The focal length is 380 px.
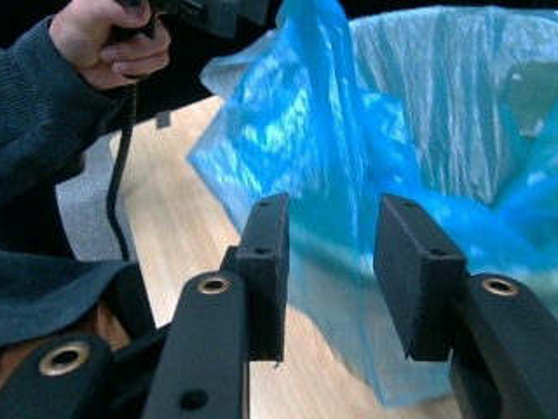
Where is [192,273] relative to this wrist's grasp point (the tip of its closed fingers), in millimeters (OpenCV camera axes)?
(-100, 57, 271)

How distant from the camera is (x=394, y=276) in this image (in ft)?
0.288

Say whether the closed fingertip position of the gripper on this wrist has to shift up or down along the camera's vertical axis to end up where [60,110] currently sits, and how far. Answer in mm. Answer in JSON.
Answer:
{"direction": "up", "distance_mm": 94}

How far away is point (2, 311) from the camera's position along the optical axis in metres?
0.320

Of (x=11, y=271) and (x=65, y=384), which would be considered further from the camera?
(x=11, y=271)

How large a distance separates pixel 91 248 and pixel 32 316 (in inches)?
40.39

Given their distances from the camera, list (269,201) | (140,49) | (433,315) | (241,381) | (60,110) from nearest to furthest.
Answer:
1. (241,381)
2. (433,315)
3. (269,201)
4. (140,49)
5. (60,110)

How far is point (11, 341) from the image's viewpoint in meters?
0.315

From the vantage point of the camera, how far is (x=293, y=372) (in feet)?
0.978

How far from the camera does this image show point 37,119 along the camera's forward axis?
348 millimetres

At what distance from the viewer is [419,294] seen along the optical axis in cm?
7.3

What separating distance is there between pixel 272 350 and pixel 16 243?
1.719 feet

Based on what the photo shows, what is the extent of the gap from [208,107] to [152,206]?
0.692ft

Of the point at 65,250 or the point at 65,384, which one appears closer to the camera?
the point at 65,384

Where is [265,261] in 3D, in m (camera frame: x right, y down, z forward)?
(-0.002, 0.010, 0.073)

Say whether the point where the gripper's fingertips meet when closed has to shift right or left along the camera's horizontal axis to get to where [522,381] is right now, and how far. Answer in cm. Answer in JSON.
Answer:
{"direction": "right", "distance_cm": 1.7}

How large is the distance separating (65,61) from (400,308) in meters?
0.341

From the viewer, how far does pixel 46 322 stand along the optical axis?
349mm

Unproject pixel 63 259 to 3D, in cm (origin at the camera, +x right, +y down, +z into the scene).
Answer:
(-24.0, 5.5, 43.2)

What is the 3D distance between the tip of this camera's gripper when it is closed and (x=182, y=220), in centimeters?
34.9

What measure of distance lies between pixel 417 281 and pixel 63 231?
552 mm

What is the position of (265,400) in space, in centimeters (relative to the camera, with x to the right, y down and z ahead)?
(-1.0, 14.5, 28.7)

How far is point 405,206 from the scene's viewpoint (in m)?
0.094

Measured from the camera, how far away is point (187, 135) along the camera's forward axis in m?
0.555

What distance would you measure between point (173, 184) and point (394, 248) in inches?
16.89

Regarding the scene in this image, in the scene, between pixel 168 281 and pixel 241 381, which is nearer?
pixel 241 381

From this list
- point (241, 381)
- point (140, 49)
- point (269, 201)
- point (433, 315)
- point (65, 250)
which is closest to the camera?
point (241, 381)
